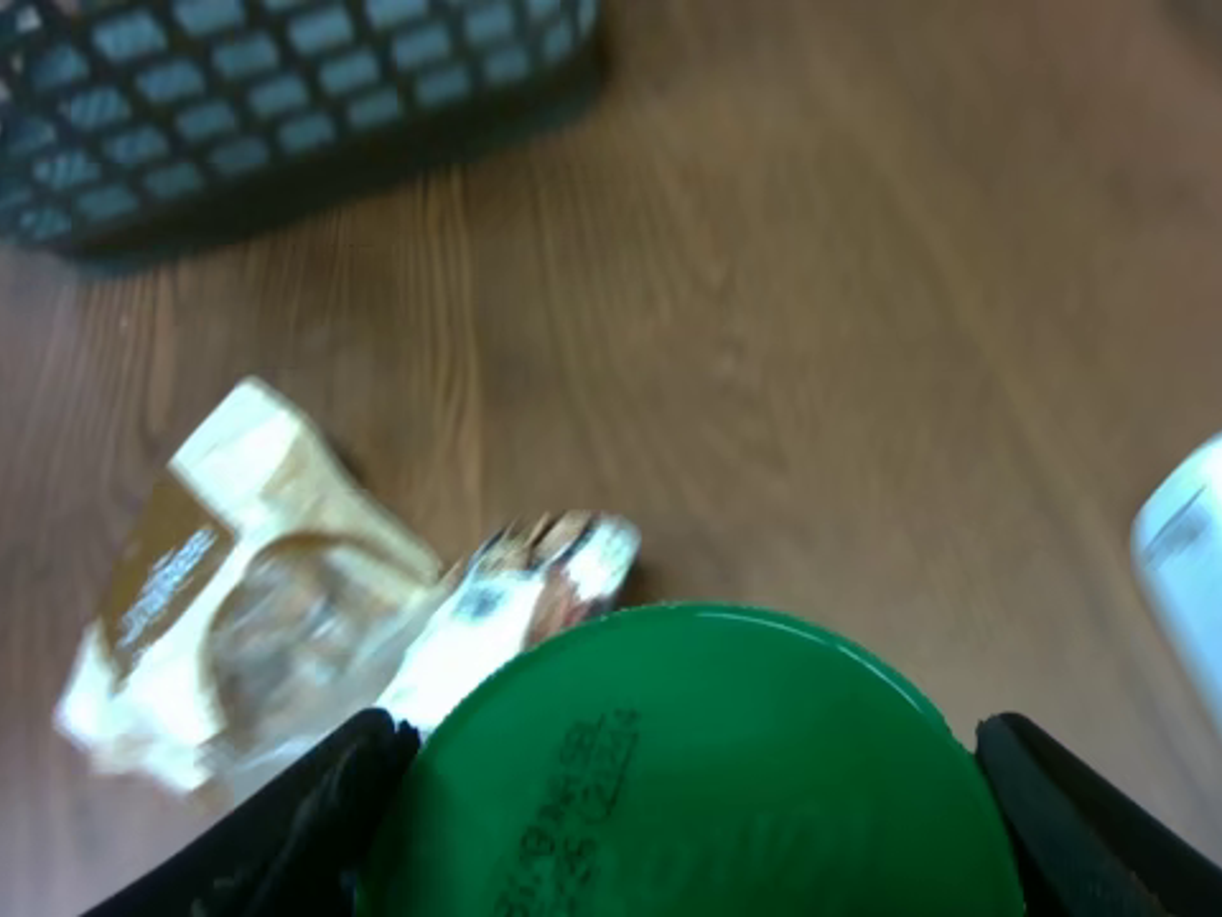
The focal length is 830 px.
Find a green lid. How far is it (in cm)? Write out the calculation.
Position in the image: (698, 765)
Endpoints: (418, 760), (971, 760)
Span in the image = 971 - 418 = 553 px
Real span ≈ 5.3 cm
Depth = focal length · real span / span in the image = 830 · 5.3 / 553 = 8.0 cm
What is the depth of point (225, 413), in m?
0.336
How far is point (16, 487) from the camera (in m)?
0.400
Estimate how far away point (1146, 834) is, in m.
0.066
